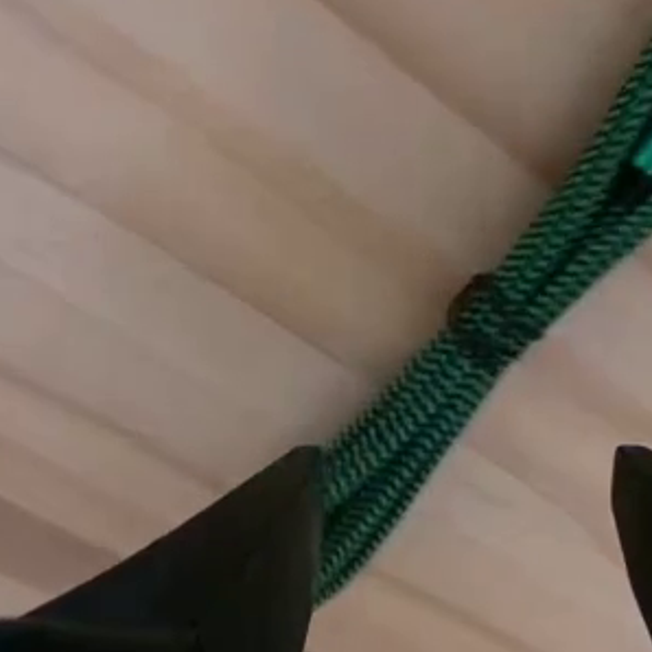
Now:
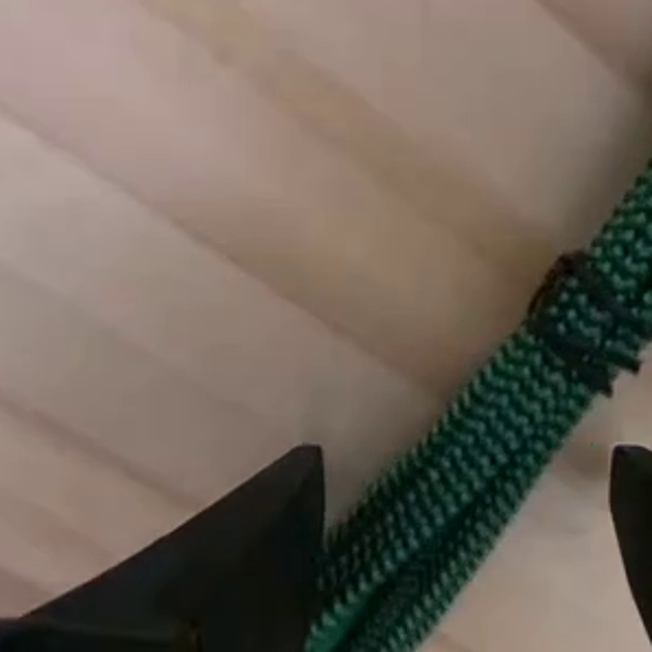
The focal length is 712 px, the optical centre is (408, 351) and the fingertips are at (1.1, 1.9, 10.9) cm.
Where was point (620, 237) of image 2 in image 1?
[516, 264]
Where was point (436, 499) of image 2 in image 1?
[364, 458]
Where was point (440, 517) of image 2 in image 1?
[366, 470]
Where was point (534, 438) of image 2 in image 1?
[446, 407]
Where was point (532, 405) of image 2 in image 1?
[446, 382]
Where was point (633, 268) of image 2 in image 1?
[522, 286]
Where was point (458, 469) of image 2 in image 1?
[387, 431]
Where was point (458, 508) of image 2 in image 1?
[381, 465]
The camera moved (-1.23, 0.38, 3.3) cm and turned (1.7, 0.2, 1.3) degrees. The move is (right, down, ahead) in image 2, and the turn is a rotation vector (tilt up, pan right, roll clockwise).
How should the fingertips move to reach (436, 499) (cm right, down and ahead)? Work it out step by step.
Same point in image 1: (364, 458)
Lens distortion: small
Corrected for the turn = (364, 458) rotated by (-1.7, -0.2, -1.3) degrees = (364, 481)
Shift in x = 364 - 436 = -72 px
Pixels from centre = 364 - 408 = -44 px
Depth = (focal length * move right - pixels from centre * move ahead) / shift = (712 * (-1.23) - (-44) * 3.3) / (-72) = (-875.76 - (-145.2)) / (-72) = -730.56 / (-72) = 10.1 cm
Right of the camera = (x - centre x) * depth / focal length = (436 - 408) * 10.1 / 712 = 0.4 cm
Down from the camera = (y - centre y) * depth / focal length = (499 - 351) * 10.1 / 712 = 2.1 cm
Offset = (right, down, depth) - fingertips = (0.4, 2.1, 10.1) - (1.1, 1.9, 10.9) = (-0.7, 0.2, -0.8) cm
Would the fingertips close on that exact spot? yes
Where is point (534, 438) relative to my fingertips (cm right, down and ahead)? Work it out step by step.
Same point in image 1: (446, 407)
Lens distortion: small
Corrected for the turn = (446, 407) rotated by (-1.7, -0.2, -1.3) degrees = (445, 427)
Shift in x = 445 - 534 = -89 px
Pixels from centre = 445 - 408 = 37 px
Depth = (focal length * move right - pixels from centre * move ahead) / shift = (712 * (-1.23) - 37 * 3.3) / (-89) = (-875.76 - 122.1) / (-89) = -997.86 / (-89) = 11.2 cm
Right of the camera = (x - centre x) * depth / focal length = (534 - 408) * 11.2 / 712 = 2.0 cm
Down from the camera = (y - centre y) * depth / focal length = (438 - 351) * 11.2 / 712 = 1.4 cm
Offset = (right, down, depth) - fingertips = (2.0, 1.4, 11.2) - (1.1, 1.9, 10.9) = (0.9, -0.5, 0.3) cm
Would the fingertips close on that exact spot? yes
